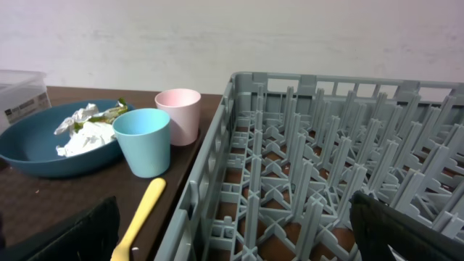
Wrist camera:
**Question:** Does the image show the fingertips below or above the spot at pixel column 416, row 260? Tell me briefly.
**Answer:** The fingertips appear above the spot at pixel column 416, row 260 in the image.

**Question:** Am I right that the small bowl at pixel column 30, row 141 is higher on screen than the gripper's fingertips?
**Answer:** Yes.

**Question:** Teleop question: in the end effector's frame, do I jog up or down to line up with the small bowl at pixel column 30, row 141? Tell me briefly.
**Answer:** The gripper should go down.

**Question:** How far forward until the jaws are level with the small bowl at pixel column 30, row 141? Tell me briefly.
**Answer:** 27.2cm ahead.

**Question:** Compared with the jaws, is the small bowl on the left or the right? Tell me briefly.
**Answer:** My answer: left.

